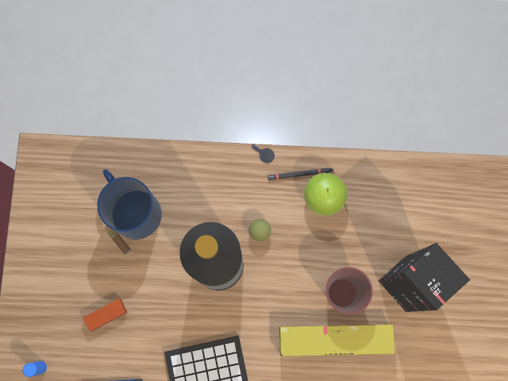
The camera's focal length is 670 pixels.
Can you tell how far the cup located at 348,290 is from the camera? Roughly is fine. Spell it out. one hundred seventeen centimetres
So how far away from us is the block located at 105,314 in this picture? Roughly is fine. Spell it out. one hundred fifteen centimetres
Report the depth value at the key located at 264,154. Roughly is fine. Spell it out. one hundred twenty-two centimetres
From the camera's viewpoint, is pixel 156,59 closer in than the pen located at 299,174? (yes/no) no
